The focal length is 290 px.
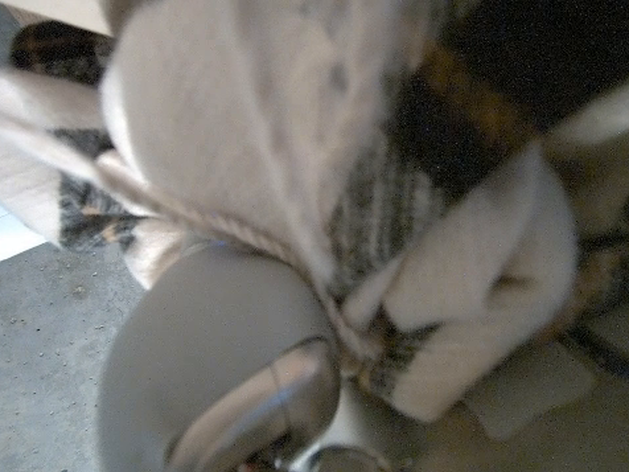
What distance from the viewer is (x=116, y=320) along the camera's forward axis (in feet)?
2.364

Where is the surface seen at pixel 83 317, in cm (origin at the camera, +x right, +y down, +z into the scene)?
(-48.8, 16.5, 70.0)

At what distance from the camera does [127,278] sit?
2.392ft

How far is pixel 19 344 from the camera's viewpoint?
66.3 cm

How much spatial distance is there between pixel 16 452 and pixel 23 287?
30.4 centimetres

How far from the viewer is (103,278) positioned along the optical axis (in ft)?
2.342

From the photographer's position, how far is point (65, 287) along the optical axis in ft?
2.264

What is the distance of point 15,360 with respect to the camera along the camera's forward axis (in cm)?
66.0

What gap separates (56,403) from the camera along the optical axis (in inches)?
26.75

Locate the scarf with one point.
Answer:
(328, 156)

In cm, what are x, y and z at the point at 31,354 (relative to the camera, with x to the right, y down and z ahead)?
(-56.3, 22.3, 66.8)

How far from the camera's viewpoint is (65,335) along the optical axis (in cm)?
68.8

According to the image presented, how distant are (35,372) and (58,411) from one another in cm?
9.1
